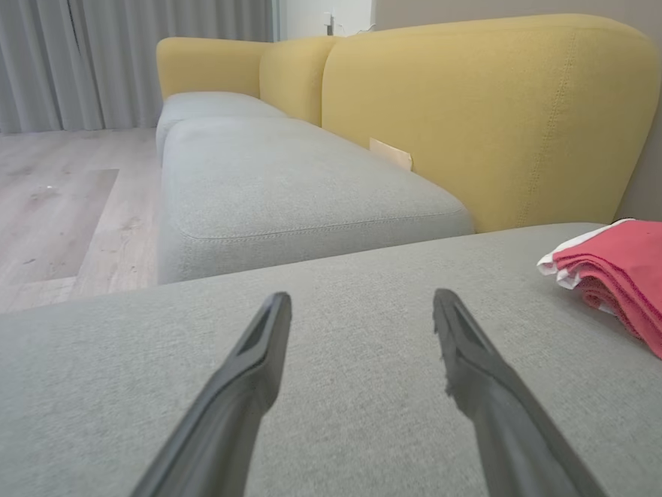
Prompt: The surface at (264, 486) and the yellow backrest seen at (481, 110): distance? Answer in a sentence.
Response: The distance is about 75.7 centimeters.

Prompt: The surface at (620, 478) and the surface at (244, 61): distance? Answer in a sentence.
Response: The distance is about 286.3 centimeters.

Prompt: The surface at (216, 74) and the surface at (217, 460): distance? Answer in a sentence.
Response: The distance is about 287.0 centimeters.

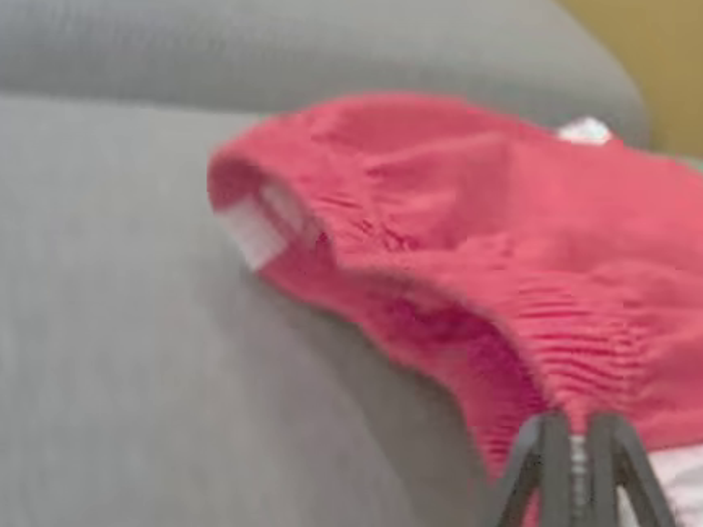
Prompt: The surface at (75, 130) and the surface at (337, 207): distance? Answer in a sentence.
Response: The distance is about 13.1 centimeters.

Prompt: The surface at (545, 17) and the surface at (171, 235): distance? Answer in a sentence.
Response: The distance is about 58.7 centimeters.

Prompt: The surface at (630, 70) and the surface at (280, 74): distance? Answer in a sentence.
Response: The distance is about 41.1 centimeters.

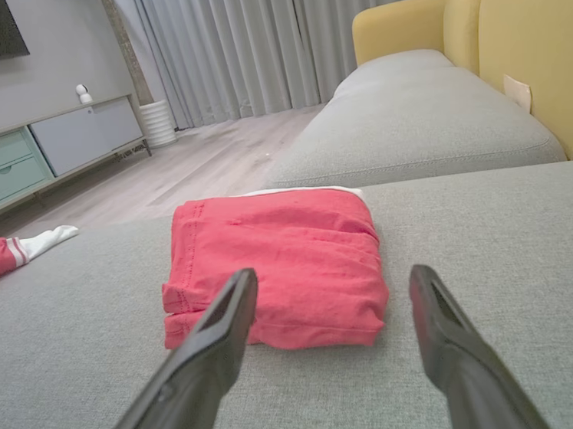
Prompt: The folded red garment seen at (274, 271) and the surface at (458, 65): distance? Answer in a sentence.
Response: The distance is about 189.0 centimeters.

Prompt: The surface at (230, 156) and the surface at (110, 15): distance? Answer in a sentence.
Response: The distance is about 180.2 centimeters.

Prompt: The surface at (123, 97) and the surface at (429, 136): distance? Answer in a sentence.
Response: The distance is about 297.1 centimeters.

